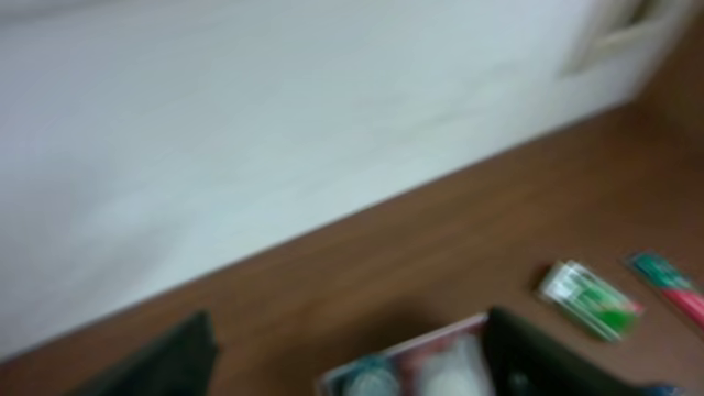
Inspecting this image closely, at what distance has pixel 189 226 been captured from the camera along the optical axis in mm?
447

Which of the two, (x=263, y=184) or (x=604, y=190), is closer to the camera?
(x=263, y=184)

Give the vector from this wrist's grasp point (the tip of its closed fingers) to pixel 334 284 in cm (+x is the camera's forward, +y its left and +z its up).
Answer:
(39.6, 2.4, -8.4)

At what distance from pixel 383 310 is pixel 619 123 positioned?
0.573m

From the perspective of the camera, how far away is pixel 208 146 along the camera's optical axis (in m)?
0.371

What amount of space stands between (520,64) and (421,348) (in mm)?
388

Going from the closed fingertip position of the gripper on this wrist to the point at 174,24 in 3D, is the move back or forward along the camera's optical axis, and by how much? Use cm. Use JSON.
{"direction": "forward", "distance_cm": 17.7}

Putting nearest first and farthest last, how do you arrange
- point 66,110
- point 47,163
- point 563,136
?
1. point 66,110
2. point 47,163
3. point 563,136

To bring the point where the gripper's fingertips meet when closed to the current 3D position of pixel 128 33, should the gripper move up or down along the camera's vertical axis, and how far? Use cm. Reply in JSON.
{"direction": "up", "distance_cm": 15.7}

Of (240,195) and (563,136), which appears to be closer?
(240,195)

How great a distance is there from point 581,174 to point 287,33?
20.87 inches

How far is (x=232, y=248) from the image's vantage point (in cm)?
51.9

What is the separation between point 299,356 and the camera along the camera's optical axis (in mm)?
434

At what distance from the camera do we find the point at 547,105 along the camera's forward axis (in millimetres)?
590

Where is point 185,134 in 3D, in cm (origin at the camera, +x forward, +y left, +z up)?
(34.8, 16.4, 6.3)

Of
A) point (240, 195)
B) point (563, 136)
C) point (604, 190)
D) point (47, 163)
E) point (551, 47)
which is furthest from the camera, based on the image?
point (563, 136)

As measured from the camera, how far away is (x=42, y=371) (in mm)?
457

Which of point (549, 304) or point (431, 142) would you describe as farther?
point (431, 142)

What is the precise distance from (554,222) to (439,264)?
0.639 feet

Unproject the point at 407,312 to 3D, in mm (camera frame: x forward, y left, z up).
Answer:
(462, -71, -148)

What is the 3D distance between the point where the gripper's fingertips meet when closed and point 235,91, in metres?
0.297

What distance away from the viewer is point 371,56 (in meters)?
0.372

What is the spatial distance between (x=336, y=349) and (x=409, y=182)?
0.285 m

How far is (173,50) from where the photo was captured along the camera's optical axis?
286 mm

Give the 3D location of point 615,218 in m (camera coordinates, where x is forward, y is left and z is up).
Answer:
(0.537, -0.399, -0.029)

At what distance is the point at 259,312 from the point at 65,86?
325mm

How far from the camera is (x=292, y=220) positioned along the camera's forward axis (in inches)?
20.89
